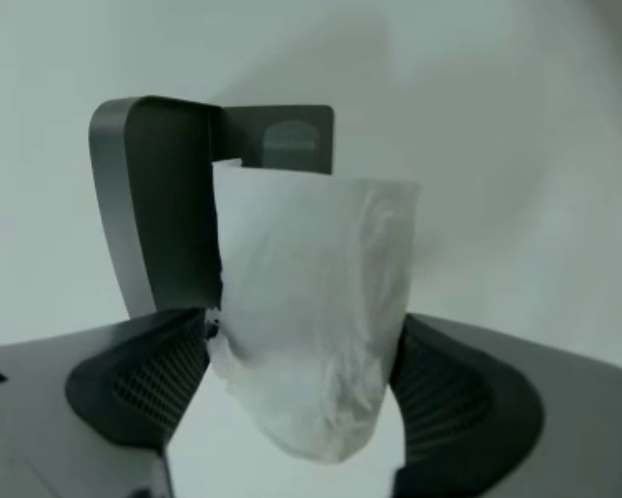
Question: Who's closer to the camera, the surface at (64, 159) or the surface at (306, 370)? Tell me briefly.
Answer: The surface at (306, 370), I think.

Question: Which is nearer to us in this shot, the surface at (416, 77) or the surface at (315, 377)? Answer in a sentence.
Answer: The surface at (315, 377) is in front.

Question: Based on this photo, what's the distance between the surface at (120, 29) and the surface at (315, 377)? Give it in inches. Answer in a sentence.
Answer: I'd say 11 inches.

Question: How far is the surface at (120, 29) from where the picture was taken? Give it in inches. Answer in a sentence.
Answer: It's roughly 5 inches from the lens.

